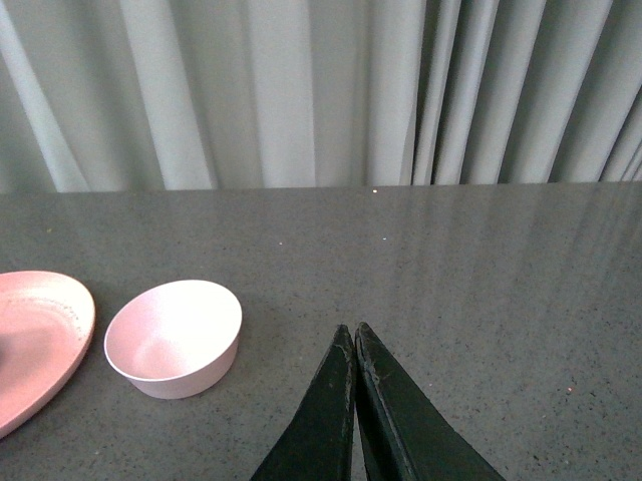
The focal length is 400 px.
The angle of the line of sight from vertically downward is 58°.
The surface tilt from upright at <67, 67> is 4°.
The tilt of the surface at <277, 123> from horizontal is 84°.
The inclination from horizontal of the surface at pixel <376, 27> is 83°.
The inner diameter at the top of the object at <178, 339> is 108 millimeters.
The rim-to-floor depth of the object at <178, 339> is 40 millimeters.
